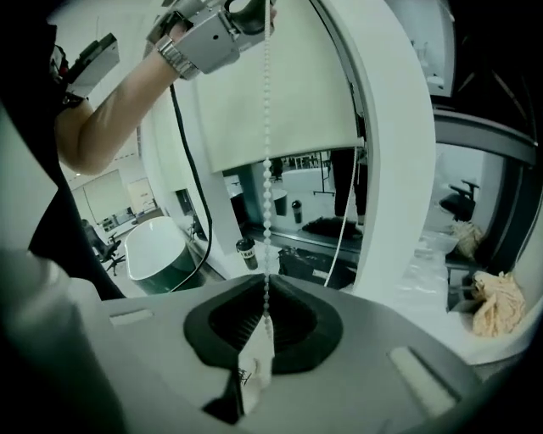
Question: Depth reading at the spot at [341, 253]?
[A] 249.5 centimetres [B] 59.1 centimetres [C] 121.5 centimetres
Answer: B

Question: Which lies at the greater depth: the spot at [308, 267] or the spot at [213, 157]?
[A] the spot at [213, 157] [B] the spot at [308, 267]
Answer: A

Question: From the viewpoint of this shot, is the spot at [380, 197] under 40 centimetres away?
[A] No [B] Yes
Answer: B

Question: Looking at this photo, what's the depth of the spot at [185, 269]?
[A] 158.1 centimetres [B] 85.6 centimetres
Answer: B

Question: what is distance of the spot at [248, 209] to the camera
[A] 70.2 centimetres [B] 311.5 centimetres [C] 115.3 centimetres [D] 189.5 centimetres
Answer: C

